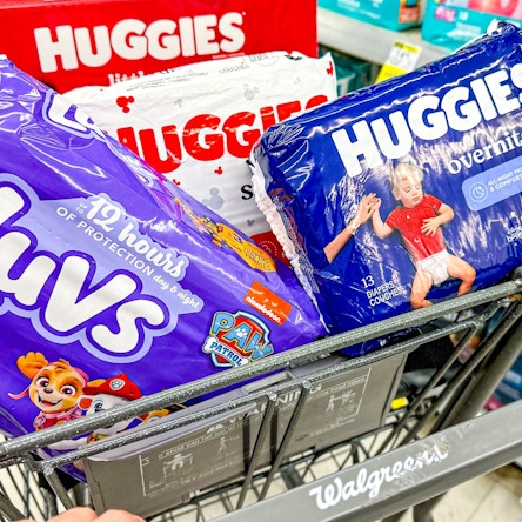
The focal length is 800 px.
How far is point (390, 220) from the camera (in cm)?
63.0
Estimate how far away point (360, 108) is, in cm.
64.3
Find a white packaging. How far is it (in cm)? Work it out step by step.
Pixel: (212, 122)
Endpoints: (106, 132), (334, 96)
Size in the image = sqrt((334 - 106)^2 + (132 - 96)^2) = 231 px
Real size: about 20.6 cm
Distance = focal length * real size / size in the image = 800 * 20.6 / 231 = 71.3 cm
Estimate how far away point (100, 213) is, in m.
0.552
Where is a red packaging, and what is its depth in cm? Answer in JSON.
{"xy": [128, 17], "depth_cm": 73.0}
